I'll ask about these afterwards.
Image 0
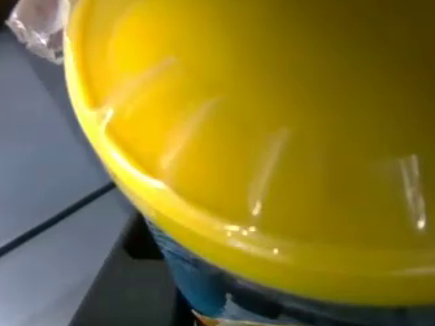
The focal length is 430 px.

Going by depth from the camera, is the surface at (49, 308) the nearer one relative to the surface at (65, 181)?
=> Yes.
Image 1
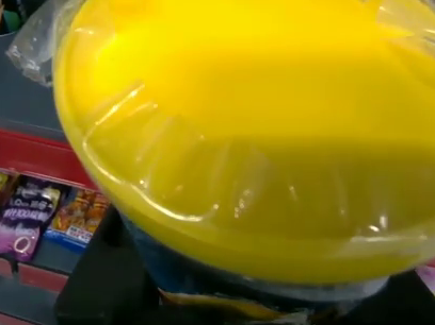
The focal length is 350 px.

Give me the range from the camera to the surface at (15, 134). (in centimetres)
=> Around 30.0 centimeters.
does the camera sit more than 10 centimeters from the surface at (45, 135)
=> Yes.
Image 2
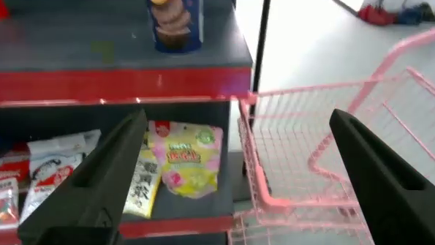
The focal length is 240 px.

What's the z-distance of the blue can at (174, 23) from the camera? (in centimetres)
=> Around 28.0 centimeters.
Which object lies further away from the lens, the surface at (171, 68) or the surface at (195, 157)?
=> The surface at (195, 157).
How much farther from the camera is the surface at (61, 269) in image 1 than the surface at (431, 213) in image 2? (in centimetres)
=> 57.8 centimeters.
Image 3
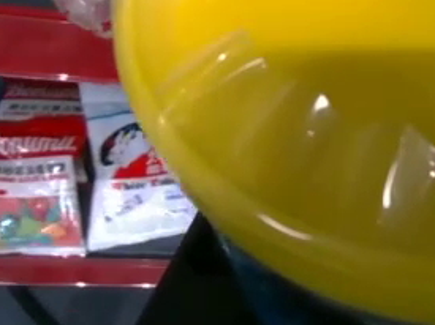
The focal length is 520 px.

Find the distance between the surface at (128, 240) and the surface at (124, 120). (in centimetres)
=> Around 15.3 centimeters.
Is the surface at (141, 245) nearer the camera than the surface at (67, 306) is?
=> Yes.
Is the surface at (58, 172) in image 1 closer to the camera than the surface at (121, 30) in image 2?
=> Yes.
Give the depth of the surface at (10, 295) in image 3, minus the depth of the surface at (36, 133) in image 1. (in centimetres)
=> 75.0 centimeters.
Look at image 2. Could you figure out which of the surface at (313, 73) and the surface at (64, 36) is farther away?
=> The surface at (313, 73).
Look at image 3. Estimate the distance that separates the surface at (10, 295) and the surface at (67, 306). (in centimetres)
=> Around 10.1 centimeters.
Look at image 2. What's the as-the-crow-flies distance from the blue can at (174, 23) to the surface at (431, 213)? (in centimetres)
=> Around 27.7 centimeters.
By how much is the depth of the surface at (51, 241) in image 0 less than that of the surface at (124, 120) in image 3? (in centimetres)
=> 43.1 centimeters.
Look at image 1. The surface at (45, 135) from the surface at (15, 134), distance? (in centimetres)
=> Around 2.7 centimeters.
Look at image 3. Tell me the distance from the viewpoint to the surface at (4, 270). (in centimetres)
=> Around 68.5 centimeters.
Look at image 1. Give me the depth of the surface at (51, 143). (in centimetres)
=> Around 29.5 centimeters.
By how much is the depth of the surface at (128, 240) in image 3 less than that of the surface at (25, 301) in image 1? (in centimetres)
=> 30.0 centimeters.
